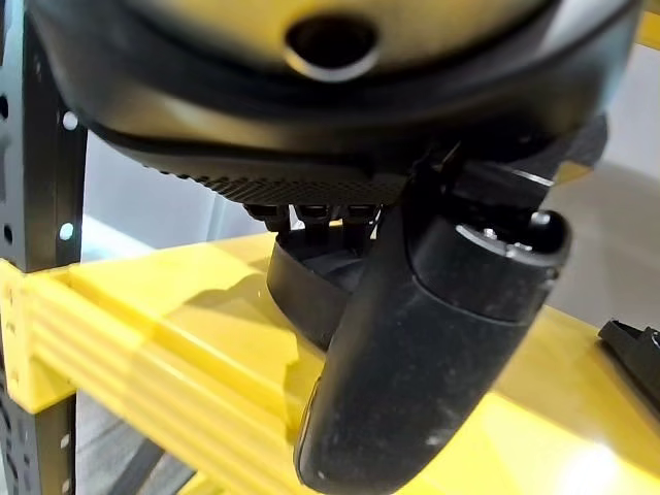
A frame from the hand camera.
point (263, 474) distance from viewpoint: 11.7 cm.
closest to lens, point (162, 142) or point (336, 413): Point (162, 142).
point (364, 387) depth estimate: 7.2 cm.
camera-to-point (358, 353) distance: 7.0 cm.
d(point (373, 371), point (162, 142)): 6.2 cm.
